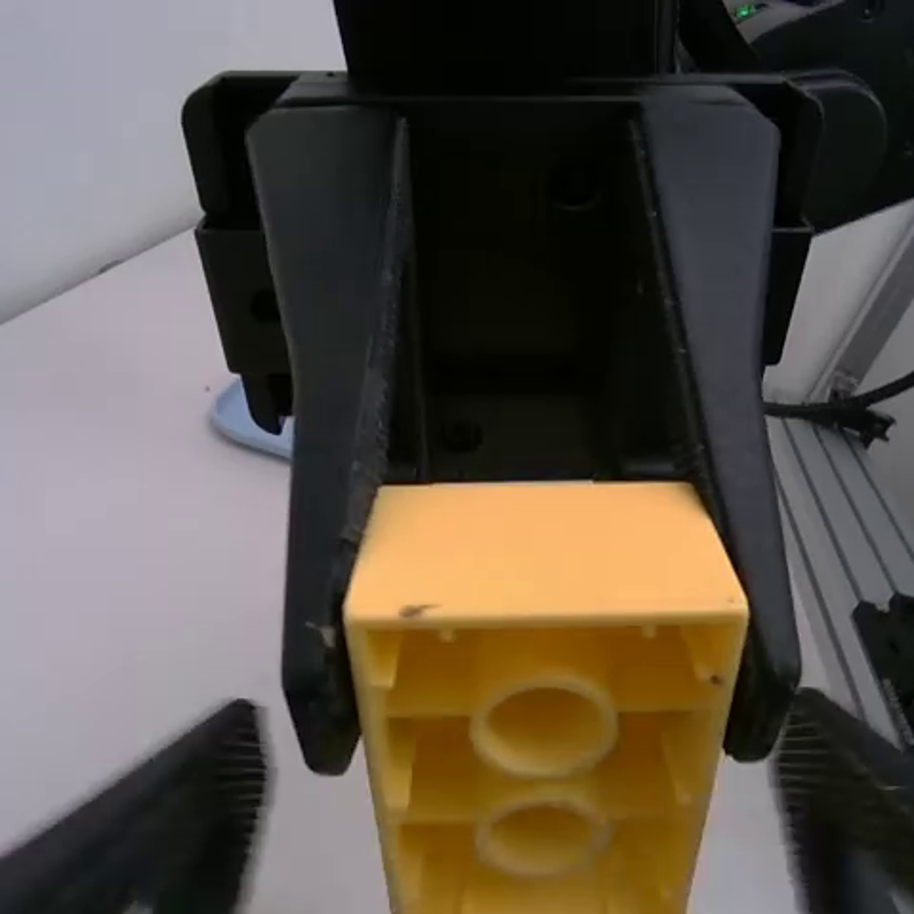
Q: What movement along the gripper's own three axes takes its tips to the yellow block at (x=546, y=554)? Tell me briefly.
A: Travel 0.002 m right, 0.037 m up and 0.014 m back.
